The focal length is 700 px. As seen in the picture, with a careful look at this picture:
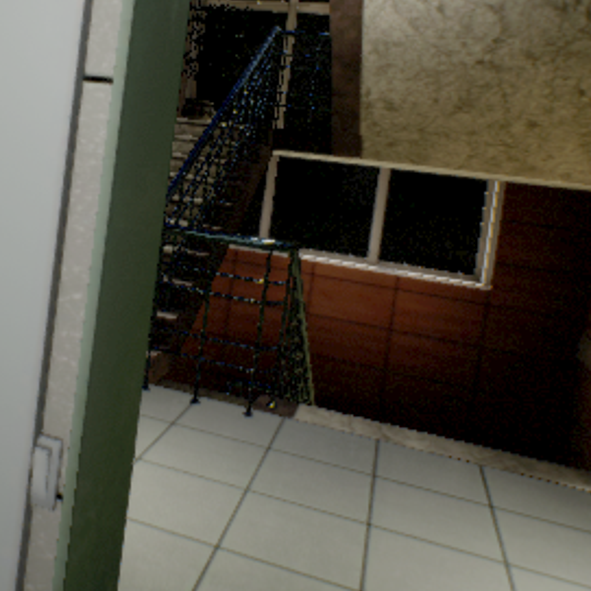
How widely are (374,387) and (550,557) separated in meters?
5.99

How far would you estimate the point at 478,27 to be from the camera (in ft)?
15.8

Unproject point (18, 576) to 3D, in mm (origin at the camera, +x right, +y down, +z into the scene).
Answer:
(-331, 327, 832)

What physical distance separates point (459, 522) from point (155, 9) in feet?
9.60

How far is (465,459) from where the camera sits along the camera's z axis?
4.06 m

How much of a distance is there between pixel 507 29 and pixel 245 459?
329 cm

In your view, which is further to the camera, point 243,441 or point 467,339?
point 467,339

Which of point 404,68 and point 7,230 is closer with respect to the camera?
point 7,230

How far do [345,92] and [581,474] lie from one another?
3.08m

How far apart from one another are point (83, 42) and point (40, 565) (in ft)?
2.03

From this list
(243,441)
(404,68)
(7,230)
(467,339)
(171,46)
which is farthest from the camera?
(467,339)

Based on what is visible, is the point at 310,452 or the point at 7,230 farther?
the point at 310,452

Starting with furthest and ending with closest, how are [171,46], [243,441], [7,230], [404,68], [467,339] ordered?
[467,339]
[404,68]
[243,441]
[171,46]
[7,230]

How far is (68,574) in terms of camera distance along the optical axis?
854mm

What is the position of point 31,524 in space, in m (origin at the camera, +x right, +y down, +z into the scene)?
(-0.32, 0.27, 0.84)

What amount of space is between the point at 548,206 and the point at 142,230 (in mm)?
8291

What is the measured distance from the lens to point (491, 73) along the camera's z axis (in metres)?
5.20

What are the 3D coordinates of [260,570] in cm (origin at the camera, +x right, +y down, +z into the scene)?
(-15, 92, 260)

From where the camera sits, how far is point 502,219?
866 cm

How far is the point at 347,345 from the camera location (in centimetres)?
915

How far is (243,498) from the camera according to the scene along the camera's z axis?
121 inches

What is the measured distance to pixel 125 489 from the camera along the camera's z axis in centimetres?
101

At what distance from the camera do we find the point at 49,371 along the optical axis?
806 millimetres
